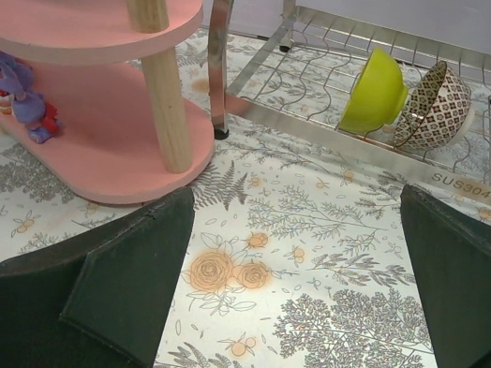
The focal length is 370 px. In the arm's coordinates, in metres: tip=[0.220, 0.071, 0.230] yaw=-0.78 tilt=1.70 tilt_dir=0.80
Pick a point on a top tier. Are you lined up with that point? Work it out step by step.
Top tier: pixel (63, 5)
Going straight down, the gripper lands: below the image
Offset right in the image: about -0.198 m
Offset up in the image: about 0.210 m
Image right, in the arm's axes = (cos(yaw), sin(yaw)) = (cos(-0.78), sin(-0.78)) = (0.711, -0.703)
Image up, in the arm's axes = (-sin(yaw), cos(yaw)) = (0.703, 0.711)
Move = offset right * image right + offset up * image up = -0.198 * (0.711, -0.703) + 0.210 * (0.703, 0.711) = (0.007, 0.289) m
Target = tip + move = (0.220, 0.071) + (0.007, 0.289) = (0.227, 0.360) m
Length of the move = sqrt(0.007^2 + 0.289^2) = 0.289 m
Lined up (within 0.02 m)? 0.289 >= 0.02, so no
